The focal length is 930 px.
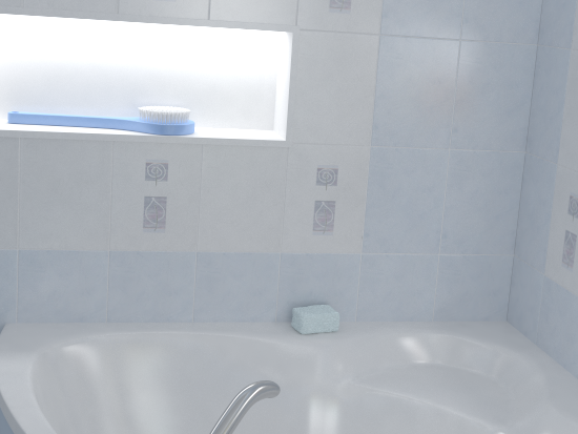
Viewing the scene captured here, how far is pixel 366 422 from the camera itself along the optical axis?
264 cm

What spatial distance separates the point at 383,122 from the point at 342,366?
73 centimetres

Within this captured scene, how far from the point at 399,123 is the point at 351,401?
2.72 feet

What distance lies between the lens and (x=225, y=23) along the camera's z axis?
2.62m

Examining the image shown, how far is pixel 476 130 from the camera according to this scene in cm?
285

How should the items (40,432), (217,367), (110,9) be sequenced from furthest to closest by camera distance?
(217,367), (110,9), (40,432)

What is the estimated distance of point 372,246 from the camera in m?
2.87

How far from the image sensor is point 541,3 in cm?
279

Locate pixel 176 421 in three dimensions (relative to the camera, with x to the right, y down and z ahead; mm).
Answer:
(-321, 582, 2696)

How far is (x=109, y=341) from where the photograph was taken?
106 inches

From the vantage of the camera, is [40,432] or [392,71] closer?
[40,432]

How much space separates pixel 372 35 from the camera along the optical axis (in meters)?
2.71

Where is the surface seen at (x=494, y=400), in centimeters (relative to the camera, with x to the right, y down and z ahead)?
(57, 51, 262)

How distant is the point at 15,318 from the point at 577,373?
1.59 meters

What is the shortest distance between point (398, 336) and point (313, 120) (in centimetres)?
71

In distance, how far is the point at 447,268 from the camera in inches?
116

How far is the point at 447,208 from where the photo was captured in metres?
2.89

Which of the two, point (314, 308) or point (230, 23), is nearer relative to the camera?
point (230, 23)

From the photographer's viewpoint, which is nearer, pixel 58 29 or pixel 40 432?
pixel 40 432

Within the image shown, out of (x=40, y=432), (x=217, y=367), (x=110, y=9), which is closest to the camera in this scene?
(x=40, y=432)

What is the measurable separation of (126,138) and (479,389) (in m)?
1.23

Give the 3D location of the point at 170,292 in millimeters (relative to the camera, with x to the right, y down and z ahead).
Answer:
(-349, 223, 2778)

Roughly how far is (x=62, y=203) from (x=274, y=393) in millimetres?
1023
